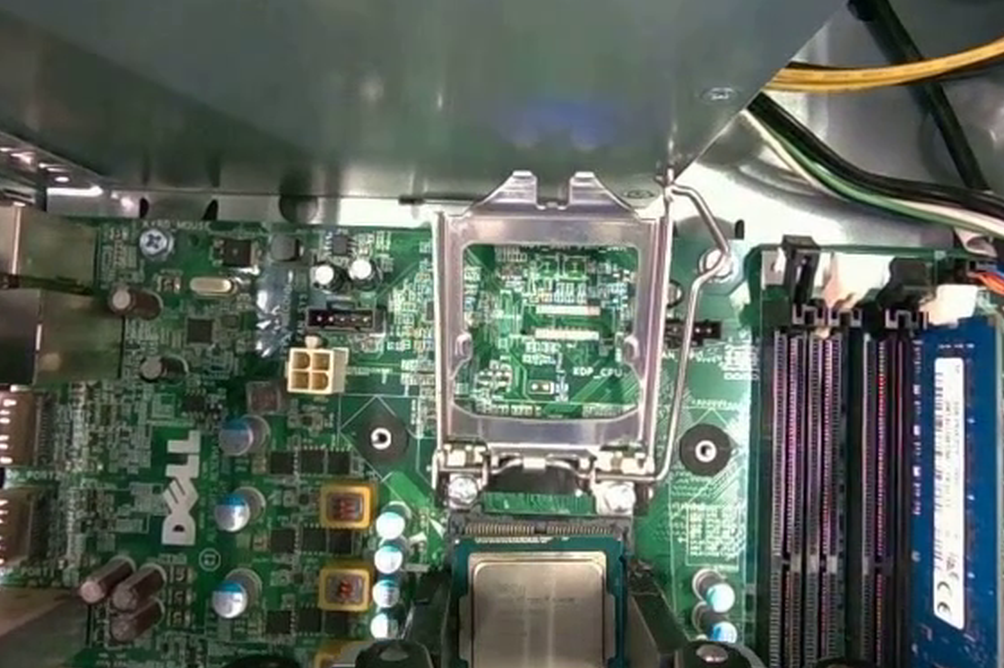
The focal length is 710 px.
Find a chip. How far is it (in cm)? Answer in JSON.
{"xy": [201, 328], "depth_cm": 16.8}
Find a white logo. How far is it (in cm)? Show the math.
Position in the image: (181, 495)
Opposite edges: (178, 545), (184, 440)
Span in pixels = sqrt((184 - 178)**2 + (545 - 440)**2) = 105 px
Physical span ~ 2.5 cm
Distance = focal length * physical span / span in pixels = 710 * 2.5 / 105 = 16.9 cm
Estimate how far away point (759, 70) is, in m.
0.093
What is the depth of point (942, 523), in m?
0.144
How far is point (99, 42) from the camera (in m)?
0.092
